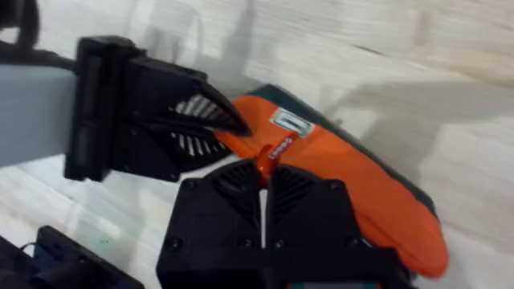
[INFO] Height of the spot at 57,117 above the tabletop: 7.2in
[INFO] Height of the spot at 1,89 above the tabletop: 8.5in
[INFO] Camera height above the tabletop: 12.4in
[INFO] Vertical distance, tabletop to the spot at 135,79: 6.1in
